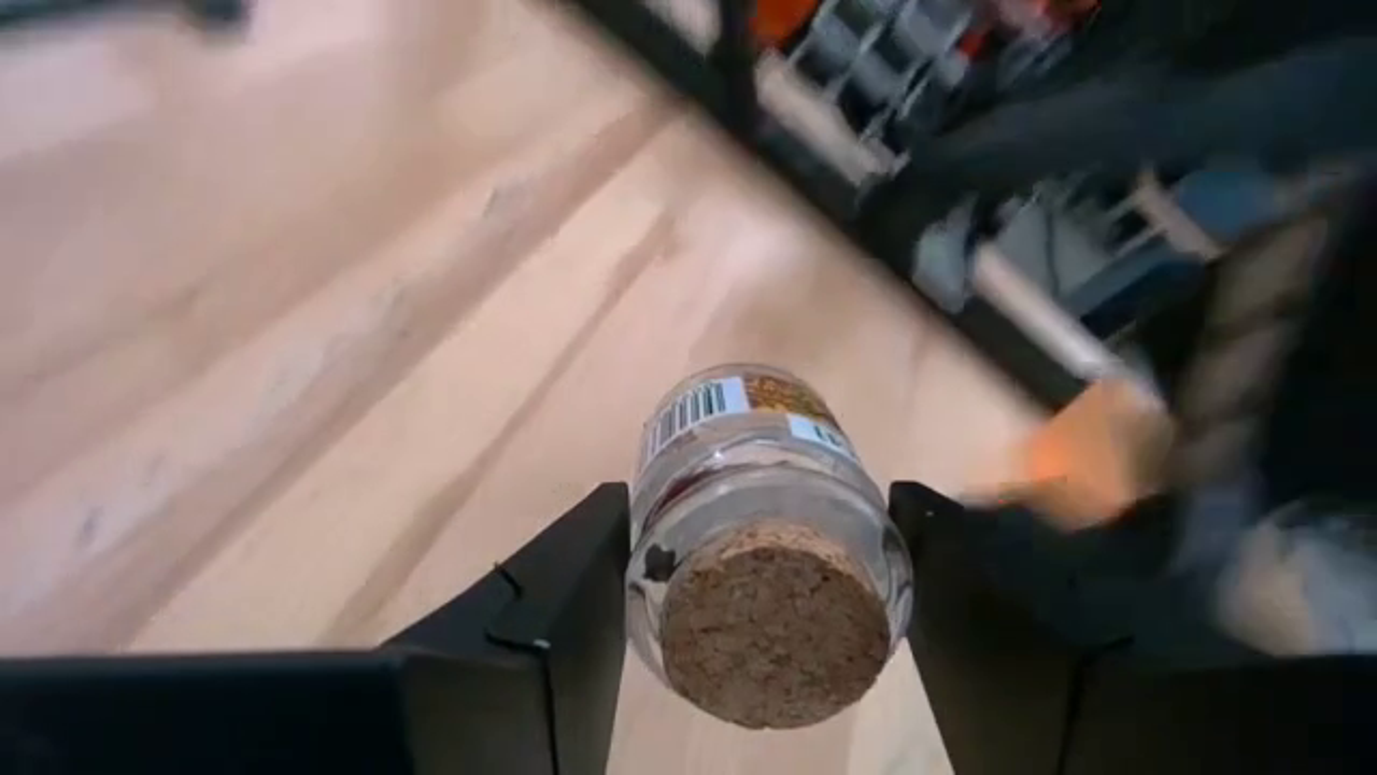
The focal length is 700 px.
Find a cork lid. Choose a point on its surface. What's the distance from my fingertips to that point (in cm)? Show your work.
Where the fingertips would meet: pixel (758, 508), depth ≈ 10.9 cm
Cork lid: pixel (777, 625), depth ≈ 8.4 cm
Ahead = object depth − fingertip depth = 8.4 − 10.9 = -2.5 cm
Right of the fingertips ≈ 0.0 cm
Down from the fingertips ≈ 1.0 cm
Straight-line distance = √(ahead² + right² + down²) = √((-2.5)² + 0.0² + 1.0²) = 2.7 cm
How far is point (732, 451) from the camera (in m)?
0.095
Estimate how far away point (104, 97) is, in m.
0.258
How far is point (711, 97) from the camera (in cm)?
49.8
